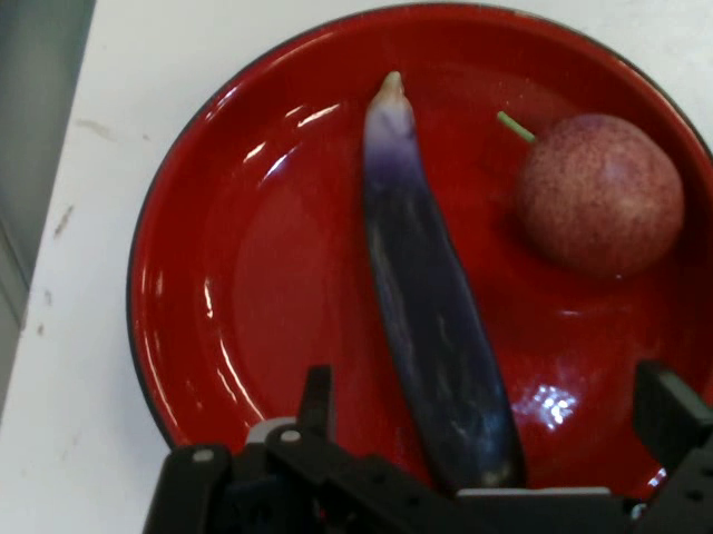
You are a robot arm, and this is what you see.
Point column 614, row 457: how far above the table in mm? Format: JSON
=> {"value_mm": 16}
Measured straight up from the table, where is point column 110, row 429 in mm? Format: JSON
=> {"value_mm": 0}
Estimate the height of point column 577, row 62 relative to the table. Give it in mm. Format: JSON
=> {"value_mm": 31}
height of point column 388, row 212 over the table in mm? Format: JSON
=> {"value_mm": 40}
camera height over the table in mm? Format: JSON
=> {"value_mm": 285}
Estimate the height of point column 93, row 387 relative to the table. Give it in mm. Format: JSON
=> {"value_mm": 0}
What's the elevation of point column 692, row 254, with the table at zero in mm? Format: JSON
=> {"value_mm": 24}
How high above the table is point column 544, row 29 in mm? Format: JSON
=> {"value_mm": 36}
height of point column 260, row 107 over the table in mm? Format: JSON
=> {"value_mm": 26}
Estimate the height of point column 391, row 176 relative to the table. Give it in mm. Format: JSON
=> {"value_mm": 38}
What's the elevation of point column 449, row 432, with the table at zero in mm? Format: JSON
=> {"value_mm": 40}
